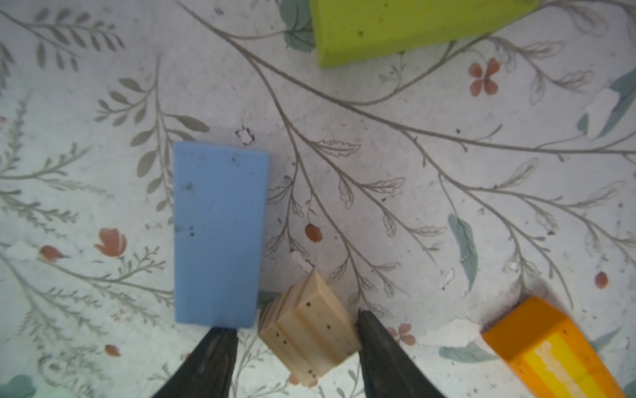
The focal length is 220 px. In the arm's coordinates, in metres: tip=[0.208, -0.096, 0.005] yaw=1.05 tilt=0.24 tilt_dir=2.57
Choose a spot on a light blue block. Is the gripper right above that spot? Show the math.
Light blue block: pixel (204, 279)
Going straight down, the gripper lands at: (297, 325)
Error right in the image ≈ -0.033 m
Error up in the image ≈ 0.027 m
Image right, in the arm's axes = (cos(yaw), sin(yaw)) = (cos(1.05), sin(1.05)) = (0.498, 0.867)
Image up, in the arm's axes = (-sin(yaw), cos(yaw)) = (-0.867, 0.498)
Move = error right * image right + error up * image up = -0.033 * (0.498, 0.867) + 0.027 * (-0.867, 0.498) = (-0.040, -0.015) m
Target = tip + move = (0.208, -0.096) + (-0.040, -0.015) = (0.168, -0.111) m
Distance to move = sqrt((-0.040)^2 + (-0.015)^2) = 0.043 m
Lined up (within 0.02 m)? 0.043 >= 0.02, so no
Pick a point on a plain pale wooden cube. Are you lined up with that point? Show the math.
Plain pale wooden cube: pixel (305, 322)
Going straight down, the gripper lands at: (297, 325)
Error right in the image ≈ 0.002 m
Error up in the image ≈ 0.012 m
Image right, in the arm's axes = (cos(yaw), sin(yaw)) = (cos(1.05), sin(1.05)) = (0.498, 0.867)
Image up, in the arm's axes = (-sin(yaw), cos(yaw)) = (-0.867, 0.498)
Move = error right * image right + error up * image up = 0.002 * (0.498, 0.867) + 0.012 * (-0.867, 0.498) = (-0.009, 0.008) m
Target = tip + move = (0.208, -0.096) + (-0.009, 0.008) = (0.199, -0.088) m
Distance to move = sqrt((-0.009)^2 + 0.008^2) = 0.012 m
Lined up (within 0.02 m)? 0.012 < 0.02, so yes
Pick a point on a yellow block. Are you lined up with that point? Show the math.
Yellow block: pixel (535, 339)
Going straight down, the gripper lands at: (297, 325)
Error right in the image ≈ 0.094 m
Error up in the image ≈ 0.000 m
Image right, in the arm's axes = (cos(yaw), sin(yaw)) = (cos(1.05), sin(1.05)) = (0.498, 0.867)
Image up, in the arm's axes = (-sin(yaw), cos(yaw)) = (-0.867, 0.498)
Move = error right * image right + error up * image up = 0.094 * (0.498, 0.867) + 0.000 * (-0.867, 0.498) = (0.047, 0.081) m
Target = tip + move = (0.208, -0.096) + (0.047, 0.081) = (0.255, -0.015) m
Distance to move = sqrt(0.047^2 + 0.081^2) = 0.094 m
Lined up (within 0.02 m)? 0.094 >= 0.02, so no
